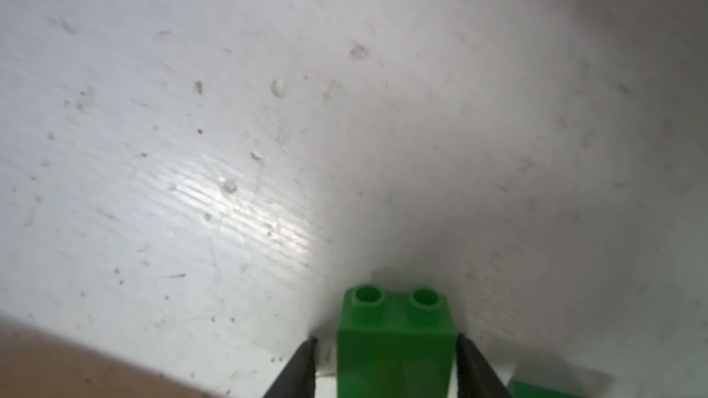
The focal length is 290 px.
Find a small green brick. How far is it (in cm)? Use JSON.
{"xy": [396, 329], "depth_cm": 7.7}
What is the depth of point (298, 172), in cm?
7.9
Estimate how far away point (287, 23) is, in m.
0.07
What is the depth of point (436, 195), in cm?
8.1
